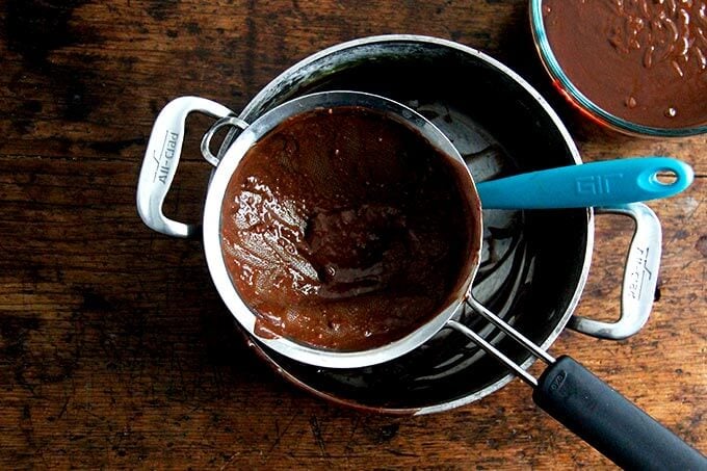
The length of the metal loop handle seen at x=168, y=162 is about 3.9 inches.
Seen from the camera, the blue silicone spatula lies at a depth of 35.9 inches.
